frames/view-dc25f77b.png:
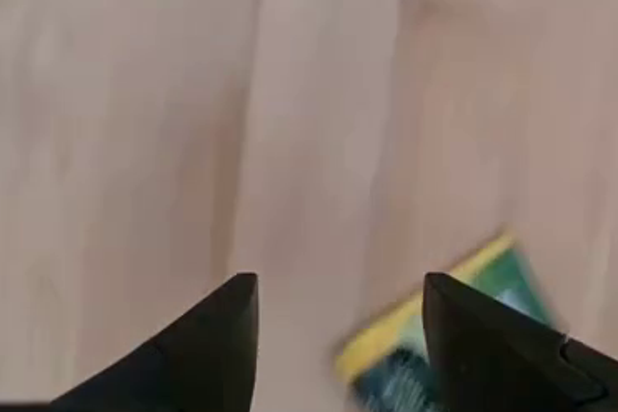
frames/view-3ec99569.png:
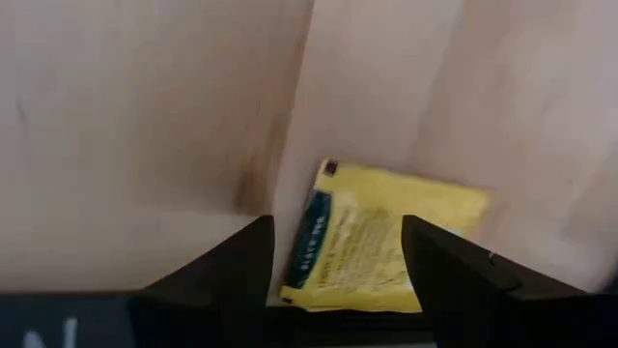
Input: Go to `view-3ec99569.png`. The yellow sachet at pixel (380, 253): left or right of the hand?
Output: Right.
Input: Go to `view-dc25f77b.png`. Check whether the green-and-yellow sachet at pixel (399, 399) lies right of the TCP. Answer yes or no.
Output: Yes.
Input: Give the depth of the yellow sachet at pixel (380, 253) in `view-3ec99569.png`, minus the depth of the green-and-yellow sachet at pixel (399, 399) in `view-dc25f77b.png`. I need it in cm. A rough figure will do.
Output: -6 centimeters.
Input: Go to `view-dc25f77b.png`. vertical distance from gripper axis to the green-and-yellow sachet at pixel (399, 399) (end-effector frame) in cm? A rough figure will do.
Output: Down by 7 centimeters.
